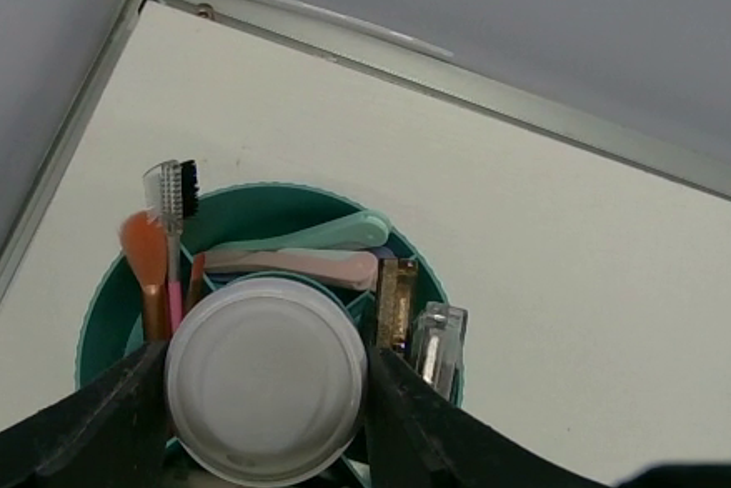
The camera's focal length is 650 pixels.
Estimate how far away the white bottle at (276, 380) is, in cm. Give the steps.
Real size ≈ 3.9 cm
Opposite edges: (165, 380), (365, 380)
Size in pixels = 365 - 165 = 200 px
Depth = focal length · real size / size in pixels = 650 · 3.9 / 200 = 12.7 cm
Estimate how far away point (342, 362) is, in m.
0.128
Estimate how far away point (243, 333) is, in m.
0.129
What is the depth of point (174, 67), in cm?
38.4
